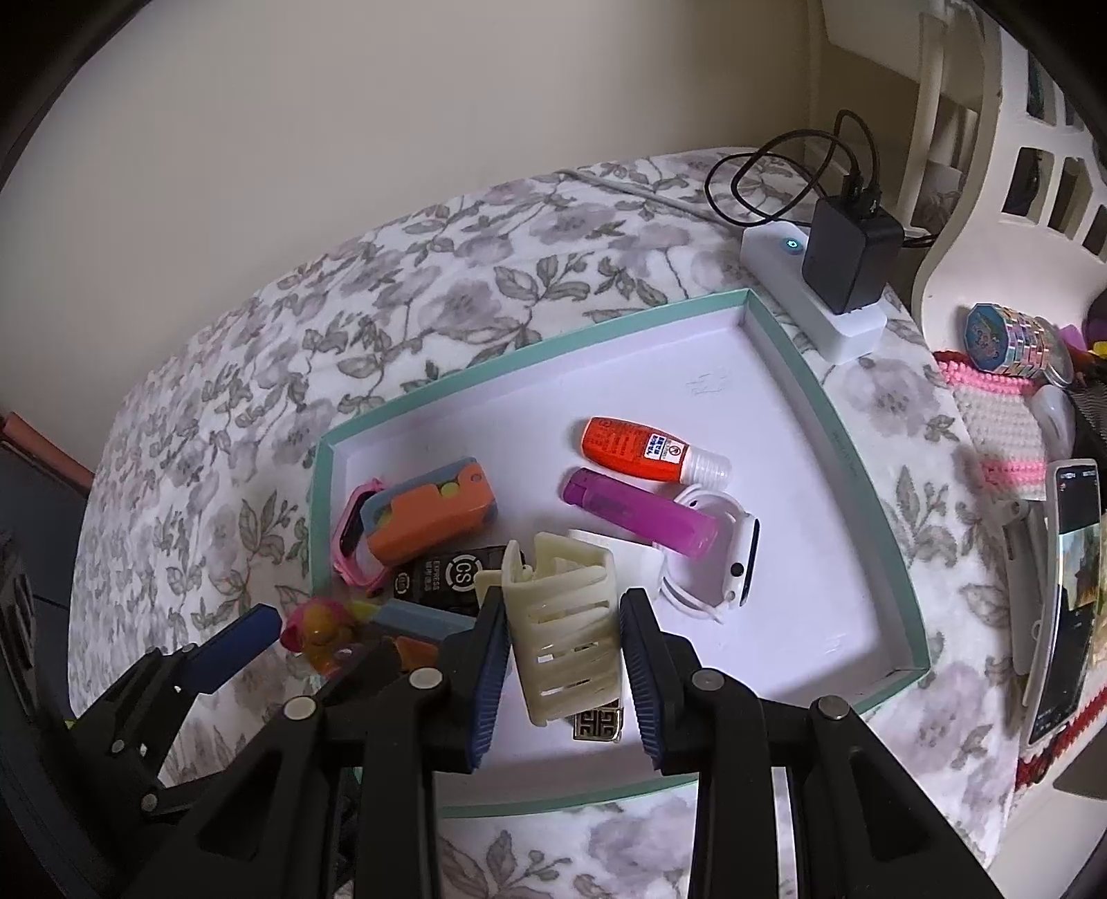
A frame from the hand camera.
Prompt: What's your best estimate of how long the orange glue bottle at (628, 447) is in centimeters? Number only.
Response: 8

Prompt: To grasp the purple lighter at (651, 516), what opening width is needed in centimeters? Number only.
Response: 2

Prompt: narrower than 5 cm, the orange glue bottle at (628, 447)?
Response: Yes.

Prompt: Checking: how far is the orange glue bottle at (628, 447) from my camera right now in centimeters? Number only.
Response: 21

